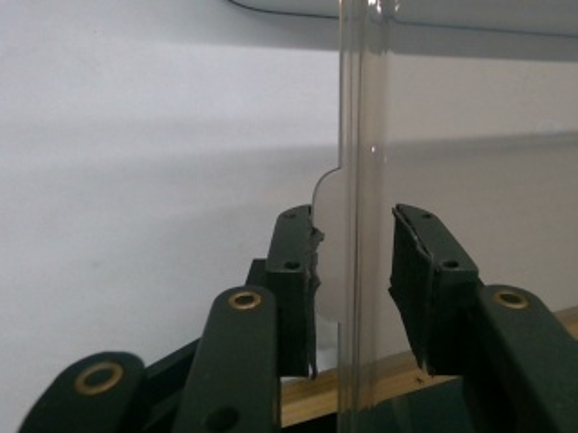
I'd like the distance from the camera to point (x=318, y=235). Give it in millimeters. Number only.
118
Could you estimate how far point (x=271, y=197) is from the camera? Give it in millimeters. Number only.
148
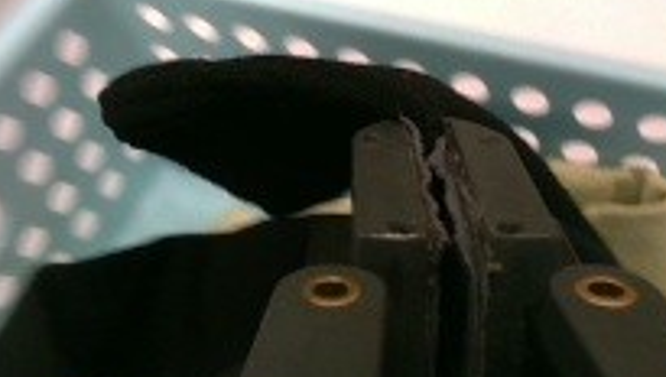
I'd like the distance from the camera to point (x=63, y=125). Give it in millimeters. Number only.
199
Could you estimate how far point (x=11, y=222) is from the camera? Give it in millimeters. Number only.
191
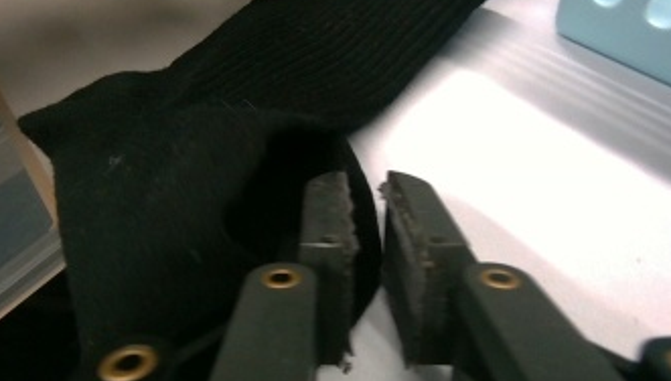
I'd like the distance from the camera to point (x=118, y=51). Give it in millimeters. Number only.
173
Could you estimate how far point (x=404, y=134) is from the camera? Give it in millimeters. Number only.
130
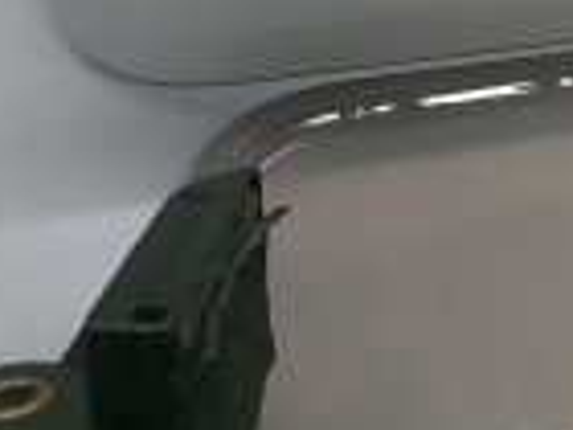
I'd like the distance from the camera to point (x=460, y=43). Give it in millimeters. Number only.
184
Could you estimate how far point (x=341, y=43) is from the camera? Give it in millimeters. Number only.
176
